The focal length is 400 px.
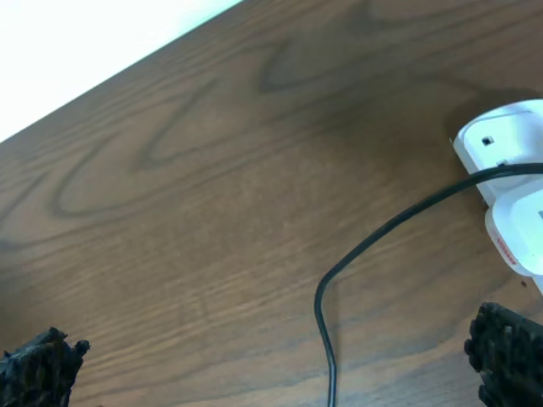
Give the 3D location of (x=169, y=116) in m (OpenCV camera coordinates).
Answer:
(-0.096, -0.082, 0.375)

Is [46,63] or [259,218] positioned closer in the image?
[259,218]

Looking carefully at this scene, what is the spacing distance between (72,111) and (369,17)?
0.306 meters

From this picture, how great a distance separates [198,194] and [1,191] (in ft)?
0.772

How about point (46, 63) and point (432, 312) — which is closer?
point (432, 312)

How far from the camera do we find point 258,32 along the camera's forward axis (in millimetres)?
367

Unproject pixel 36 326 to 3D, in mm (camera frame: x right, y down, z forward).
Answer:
(-222, 116, 366)

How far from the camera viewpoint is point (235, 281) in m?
0.322

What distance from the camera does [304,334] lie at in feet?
0.978

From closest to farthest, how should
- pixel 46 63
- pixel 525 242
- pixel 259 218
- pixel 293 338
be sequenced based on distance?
pixel 525 242
pixel 293 338
pixel 259 218
pixel 46 63

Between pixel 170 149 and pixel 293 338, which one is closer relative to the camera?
pixel 293 338

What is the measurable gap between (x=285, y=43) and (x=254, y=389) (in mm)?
289

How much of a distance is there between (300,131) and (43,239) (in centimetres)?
27.2

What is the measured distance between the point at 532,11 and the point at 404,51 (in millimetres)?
92

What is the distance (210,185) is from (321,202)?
98 mm

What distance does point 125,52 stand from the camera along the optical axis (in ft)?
1.269

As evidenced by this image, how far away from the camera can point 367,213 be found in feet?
1.000

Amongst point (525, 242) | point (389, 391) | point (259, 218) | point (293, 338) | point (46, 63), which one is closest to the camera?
point (525, 242)

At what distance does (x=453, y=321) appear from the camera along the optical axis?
0.273 m

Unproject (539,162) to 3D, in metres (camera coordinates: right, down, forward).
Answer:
(0.167, -0.026, 0.254)

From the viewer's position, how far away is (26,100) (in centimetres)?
39.4

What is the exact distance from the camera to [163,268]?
1.123 ft

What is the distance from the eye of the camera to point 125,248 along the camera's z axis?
0.357 m
